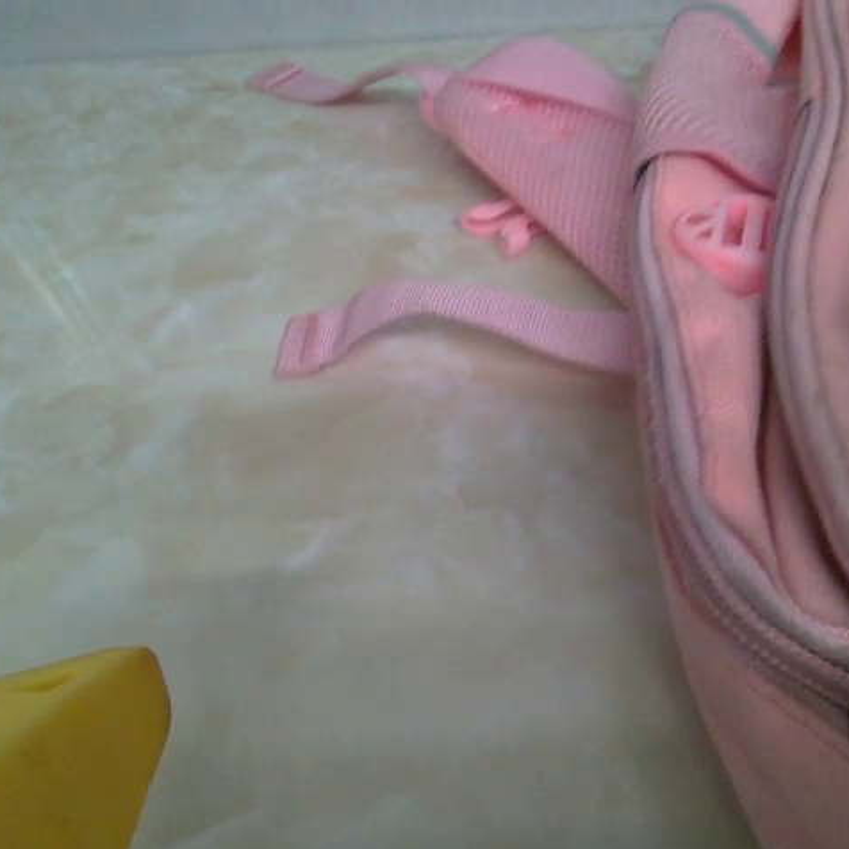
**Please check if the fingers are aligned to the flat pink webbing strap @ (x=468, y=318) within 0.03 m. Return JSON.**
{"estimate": true}

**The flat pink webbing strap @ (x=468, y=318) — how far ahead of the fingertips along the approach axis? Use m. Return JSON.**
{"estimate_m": 0.126}

